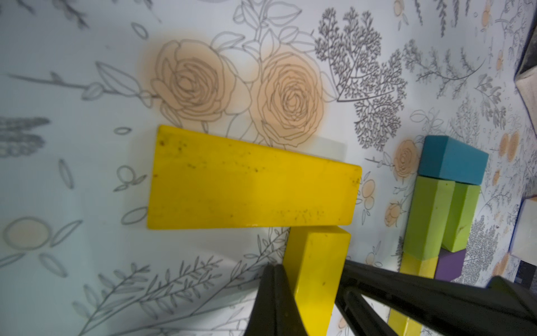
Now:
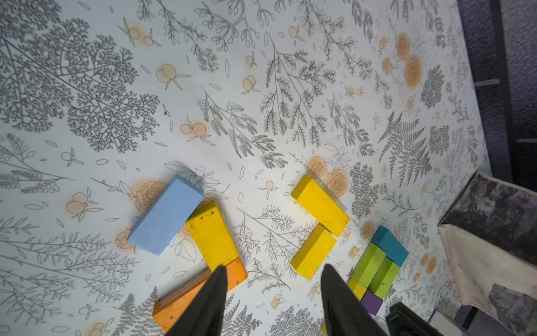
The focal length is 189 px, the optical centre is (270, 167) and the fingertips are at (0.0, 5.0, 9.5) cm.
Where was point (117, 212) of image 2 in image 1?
out of view
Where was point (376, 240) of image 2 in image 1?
[431, 169]
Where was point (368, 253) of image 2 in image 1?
[423, 199]
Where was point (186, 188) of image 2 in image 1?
out of view
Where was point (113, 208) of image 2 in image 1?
out of view
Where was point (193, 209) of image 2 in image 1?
out of view
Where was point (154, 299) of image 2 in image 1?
out of view
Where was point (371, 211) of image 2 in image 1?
[402, 119]
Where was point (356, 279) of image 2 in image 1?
[417, 252]
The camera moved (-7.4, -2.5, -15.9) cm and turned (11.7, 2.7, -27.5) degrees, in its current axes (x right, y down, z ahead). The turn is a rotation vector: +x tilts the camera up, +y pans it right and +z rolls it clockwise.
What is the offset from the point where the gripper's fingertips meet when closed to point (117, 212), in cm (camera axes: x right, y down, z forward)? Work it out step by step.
In image 1: out of view, so can't triangulate
Depth ≈ 15.6 cm
Right of the camera ≈ -12.7 cm
Down from the camera ≈ 3.5 cm
From the fingertips = (right, down, depth) - fingertips = (-12.7, 3.5, 15.6) - (0.0, 5.0, 9.5) = (-12.7, -1.5, 6.1) cm
Between the fingers? no
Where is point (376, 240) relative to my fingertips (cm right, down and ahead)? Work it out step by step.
In image 1: (431, 169)
Lens distortion: small, but non-square pixels can throw off triangulation
Depth ≈ 29.8 cm
Right of the camera ≈ 16.6 cm
Down from the camera ≈ 10.9 cm
From the fingertips = (right, down, depth) - fingertips = (16.6, 10.9, 29.8) - (0.0, 5.0, 9.5) = (16.6, 5.9, 20.3) cm
Between the fingers? no
